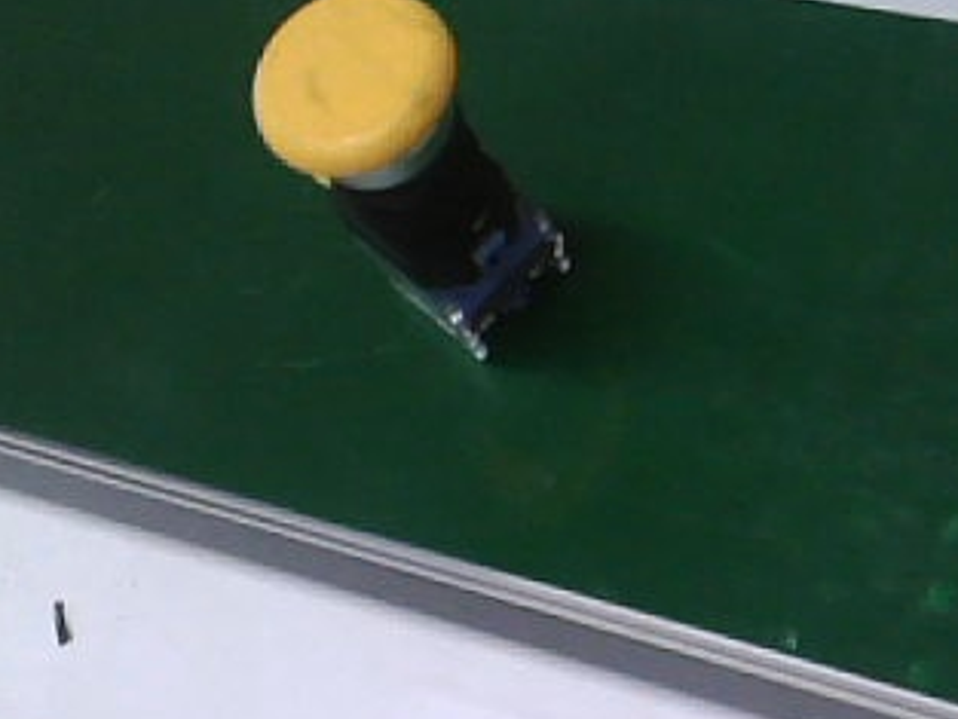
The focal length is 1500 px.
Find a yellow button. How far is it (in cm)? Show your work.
Pixel: (359, 68)
Opposite edges: (280, 157), (431, 6)
Span in the image = sqrt((431 - 280)^2 + (157 - 6)^2) = 214 px
Physical span: about 3.6 cm
Distance = focal length * physical span / span in the image = 1500 * 3.6 / 214 = 25.2 cm
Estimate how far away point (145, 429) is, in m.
0.343
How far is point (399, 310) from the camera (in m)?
0.340
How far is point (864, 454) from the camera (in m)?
0.305
